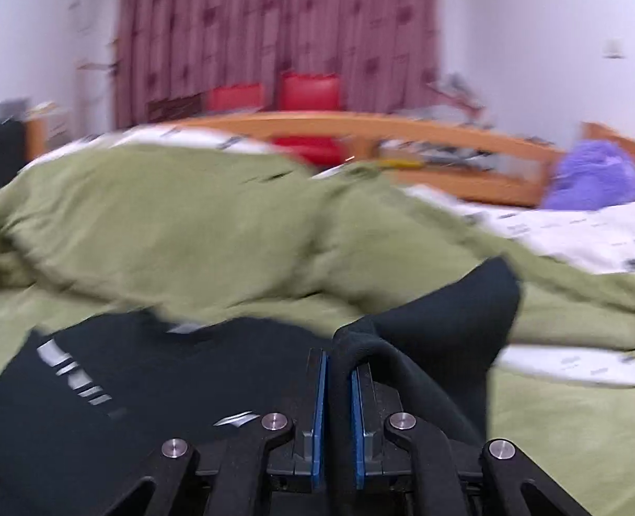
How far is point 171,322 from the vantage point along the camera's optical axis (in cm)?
42.7

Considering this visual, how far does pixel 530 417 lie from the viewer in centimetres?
27.9

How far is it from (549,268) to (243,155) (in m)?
0.630

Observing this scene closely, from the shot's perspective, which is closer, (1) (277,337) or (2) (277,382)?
(2) (277,382)

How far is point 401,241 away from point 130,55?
245.1 cm

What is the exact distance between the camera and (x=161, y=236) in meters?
0.506

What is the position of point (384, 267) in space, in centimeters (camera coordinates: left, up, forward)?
(-9.0, -1.3, 42.3)

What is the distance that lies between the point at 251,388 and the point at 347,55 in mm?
2161

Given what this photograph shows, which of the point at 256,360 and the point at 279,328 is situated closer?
the point at 256,360

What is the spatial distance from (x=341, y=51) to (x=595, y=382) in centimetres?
220.6

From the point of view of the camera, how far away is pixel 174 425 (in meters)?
0.276

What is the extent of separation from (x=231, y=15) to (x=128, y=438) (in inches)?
92.29

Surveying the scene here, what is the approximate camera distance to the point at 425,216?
50.4 centimetres

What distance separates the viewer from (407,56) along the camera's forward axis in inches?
73.64

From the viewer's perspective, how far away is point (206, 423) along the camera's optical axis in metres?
0.285

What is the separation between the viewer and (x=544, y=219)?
0.556 m

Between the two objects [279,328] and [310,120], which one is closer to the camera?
[279,328]

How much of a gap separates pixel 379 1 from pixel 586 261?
7.231 ft

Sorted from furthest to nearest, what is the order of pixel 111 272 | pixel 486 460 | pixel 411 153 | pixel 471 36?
pixel 471 36
pixel 411 153
pixel 111 272
pixel 486 460

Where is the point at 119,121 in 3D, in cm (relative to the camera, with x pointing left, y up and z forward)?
(148.6, 103.9, 192.9)

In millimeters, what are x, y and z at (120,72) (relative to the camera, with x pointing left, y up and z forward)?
(1462, 1380, 1758)

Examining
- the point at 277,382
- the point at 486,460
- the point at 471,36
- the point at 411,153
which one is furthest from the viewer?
the point at 471,36

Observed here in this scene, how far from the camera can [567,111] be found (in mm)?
959
